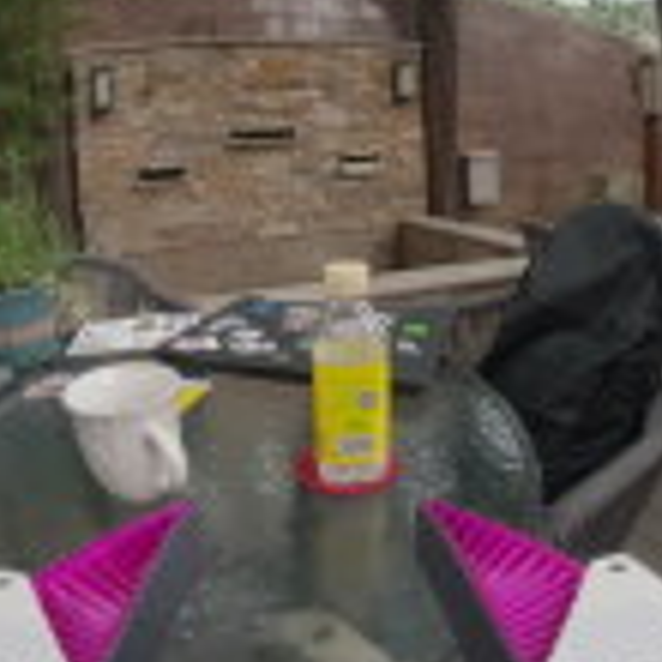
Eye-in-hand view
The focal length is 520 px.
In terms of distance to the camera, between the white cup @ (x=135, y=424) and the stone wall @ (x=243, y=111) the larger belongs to the stone wall.
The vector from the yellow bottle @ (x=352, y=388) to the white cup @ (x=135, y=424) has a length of 0.14 metres.
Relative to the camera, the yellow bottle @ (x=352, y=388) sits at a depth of 0.34 metres.
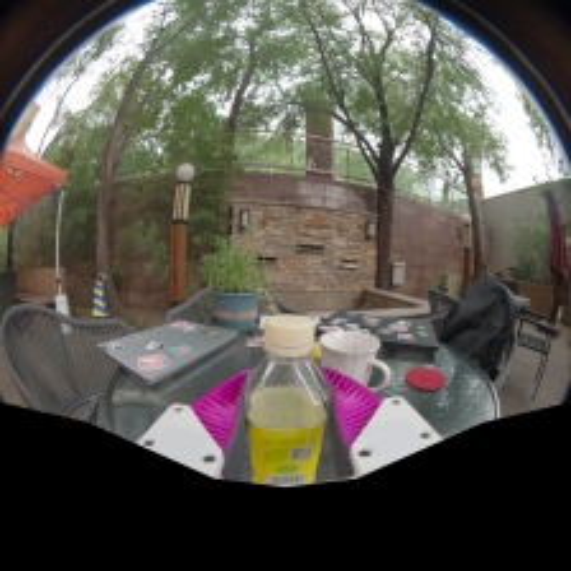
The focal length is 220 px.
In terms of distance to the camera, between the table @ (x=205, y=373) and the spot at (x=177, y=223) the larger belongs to the spot at (x=177, y=223).
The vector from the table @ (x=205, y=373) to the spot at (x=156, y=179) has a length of 3.03 metres.
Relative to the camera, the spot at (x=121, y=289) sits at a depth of 2.81 metres.
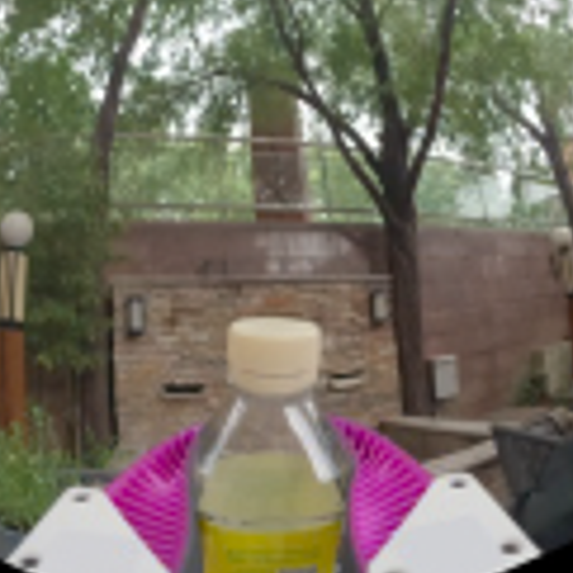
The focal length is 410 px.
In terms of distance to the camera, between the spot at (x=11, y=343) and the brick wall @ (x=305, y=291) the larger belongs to the brick wall @ (x=305, y=291).
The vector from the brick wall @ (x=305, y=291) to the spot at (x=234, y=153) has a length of 1.43 metres.
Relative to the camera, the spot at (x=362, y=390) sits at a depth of 3.67 metres.
